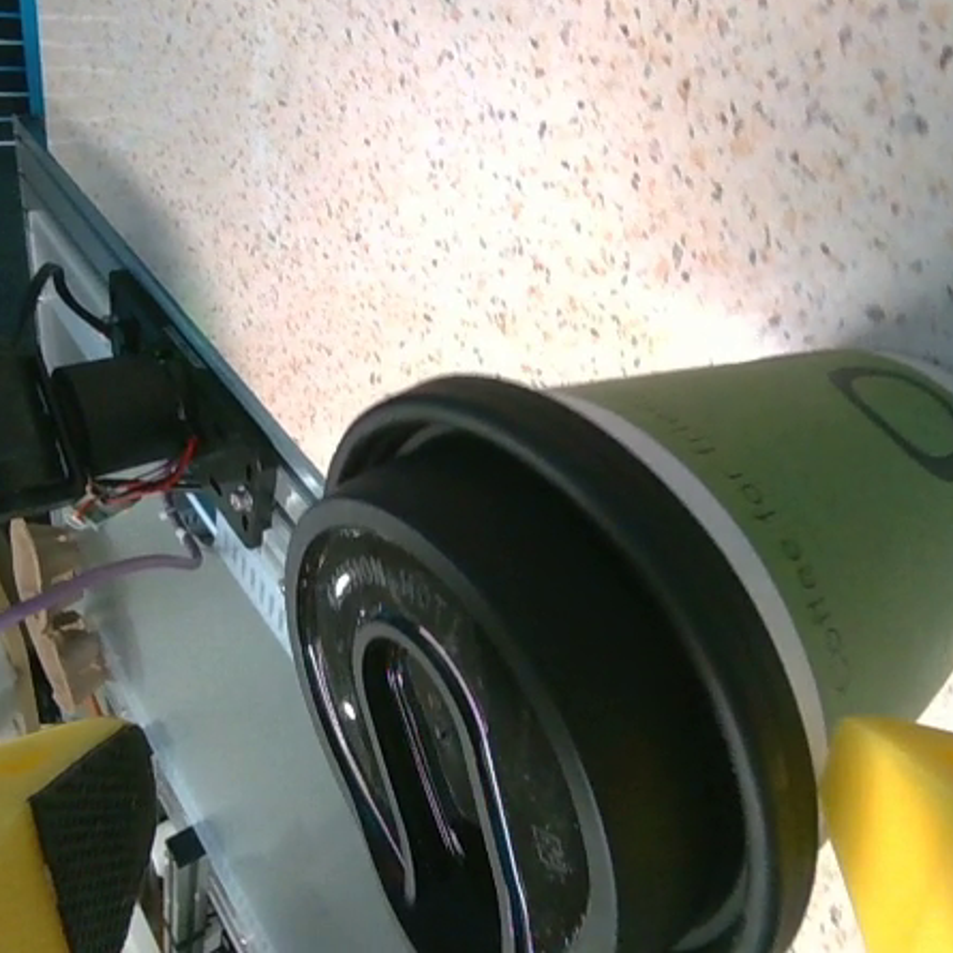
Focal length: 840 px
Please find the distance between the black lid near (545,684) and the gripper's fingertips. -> Distance is 0.015 meters.
